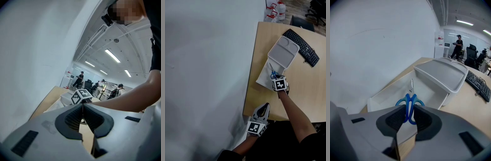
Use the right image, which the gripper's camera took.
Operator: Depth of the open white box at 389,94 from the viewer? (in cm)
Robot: Around 17.9 centimetres.
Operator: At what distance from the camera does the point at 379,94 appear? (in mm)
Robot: Around 154 millimetres.
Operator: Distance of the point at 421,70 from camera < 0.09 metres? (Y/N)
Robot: N.
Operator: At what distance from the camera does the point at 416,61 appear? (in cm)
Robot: Around 49.8 centimetres.
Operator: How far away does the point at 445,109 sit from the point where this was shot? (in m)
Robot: Around 0.128 metres.
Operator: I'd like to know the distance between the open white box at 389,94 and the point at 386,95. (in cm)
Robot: Around 1.0 centimetres.
